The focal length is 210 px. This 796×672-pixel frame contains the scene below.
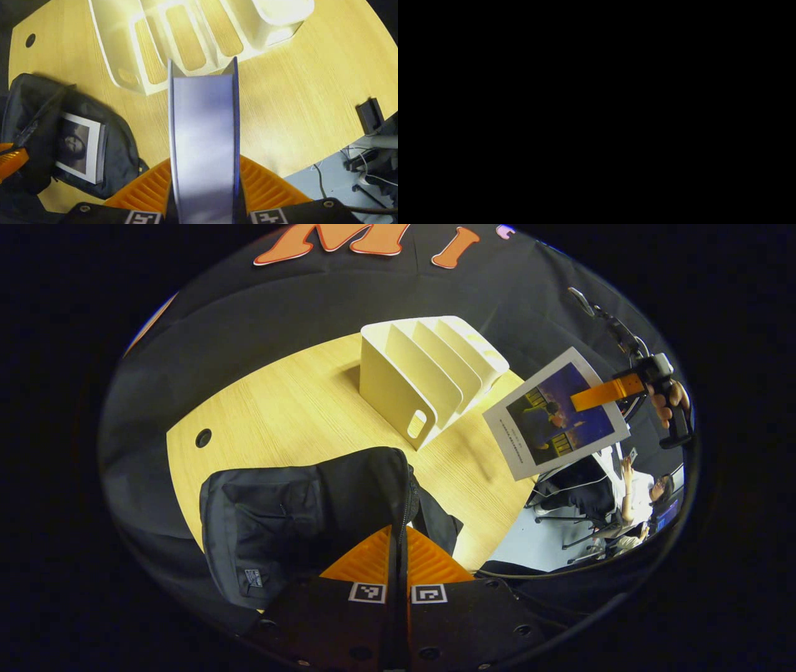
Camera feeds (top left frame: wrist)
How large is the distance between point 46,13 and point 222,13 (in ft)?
1.92

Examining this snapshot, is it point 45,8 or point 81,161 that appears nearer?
point 81,161

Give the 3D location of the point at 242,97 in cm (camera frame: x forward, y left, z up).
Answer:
(38.9, -8.3, 2.9)

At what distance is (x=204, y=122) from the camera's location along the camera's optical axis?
113mm

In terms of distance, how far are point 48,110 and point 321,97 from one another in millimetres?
545

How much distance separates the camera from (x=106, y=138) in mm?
390

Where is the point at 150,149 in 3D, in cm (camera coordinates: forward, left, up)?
(41.2, 9.8, -9.0)

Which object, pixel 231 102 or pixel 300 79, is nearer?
pixel 231 102

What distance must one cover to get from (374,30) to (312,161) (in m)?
0.38

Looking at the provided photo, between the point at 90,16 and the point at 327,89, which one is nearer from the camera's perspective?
the point at 327,89

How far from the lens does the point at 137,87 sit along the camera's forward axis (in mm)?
390

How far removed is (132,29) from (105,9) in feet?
0.34

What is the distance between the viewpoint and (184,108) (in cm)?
11.3

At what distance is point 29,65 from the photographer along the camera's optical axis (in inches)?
18.75

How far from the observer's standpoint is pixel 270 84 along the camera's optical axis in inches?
14.93

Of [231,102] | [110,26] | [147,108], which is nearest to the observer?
[231,102]

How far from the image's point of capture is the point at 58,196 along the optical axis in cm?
44.6

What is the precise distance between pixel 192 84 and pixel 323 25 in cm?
41.5

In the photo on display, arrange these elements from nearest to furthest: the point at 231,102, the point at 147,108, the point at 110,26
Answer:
the point at 231,102, the point at 110,26, the point at 147,108

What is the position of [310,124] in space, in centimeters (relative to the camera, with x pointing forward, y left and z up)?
(36.4, -21.5, -3.7)

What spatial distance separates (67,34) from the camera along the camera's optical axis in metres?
0.46

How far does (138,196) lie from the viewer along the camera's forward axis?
0.10 m

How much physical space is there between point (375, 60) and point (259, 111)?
0.32m
